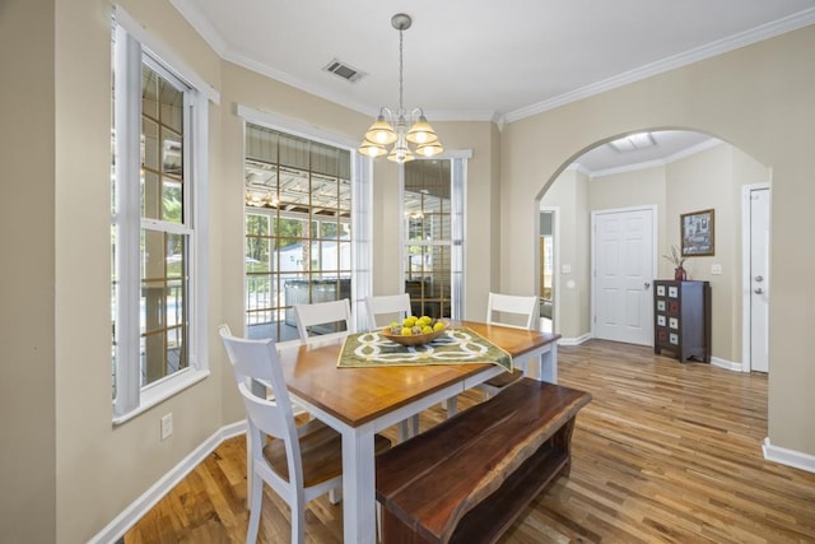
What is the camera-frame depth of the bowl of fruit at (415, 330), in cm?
190.6
